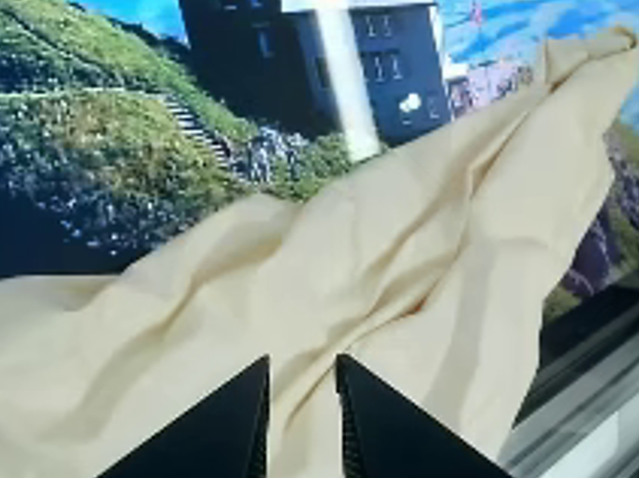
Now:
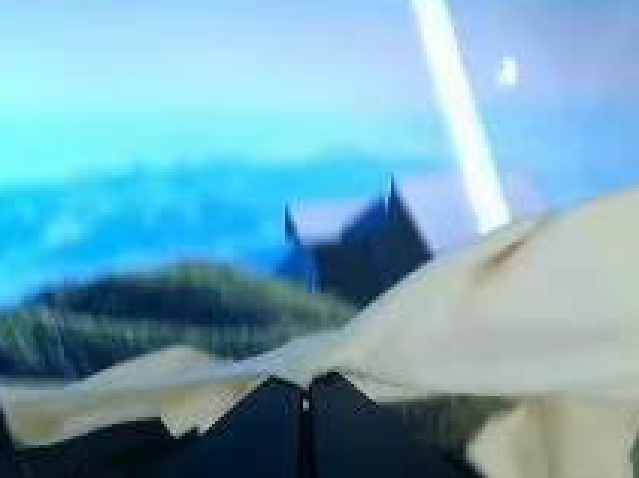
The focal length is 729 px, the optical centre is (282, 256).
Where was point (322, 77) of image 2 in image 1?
out of view
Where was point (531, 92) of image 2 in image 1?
out of view
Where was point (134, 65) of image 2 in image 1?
out of view
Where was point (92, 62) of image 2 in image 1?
out of view
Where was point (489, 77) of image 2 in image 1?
out of view
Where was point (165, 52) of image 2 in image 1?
out of view
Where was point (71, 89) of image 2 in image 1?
out of view
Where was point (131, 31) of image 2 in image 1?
out of view
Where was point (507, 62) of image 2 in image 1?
out of view
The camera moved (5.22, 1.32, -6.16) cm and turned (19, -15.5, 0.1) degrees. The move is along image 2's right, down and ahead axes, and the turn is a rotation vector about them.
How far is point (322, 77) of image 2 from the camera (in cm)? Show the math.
Same point in image 1: out of view, so can't triangulate
Depth by eye ≈ 55.5 cm
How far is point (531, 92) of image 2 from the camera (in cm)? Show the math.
Same point in image 1: out of view, so can't triangulate
Depth by eye ≈ 63.0 cm
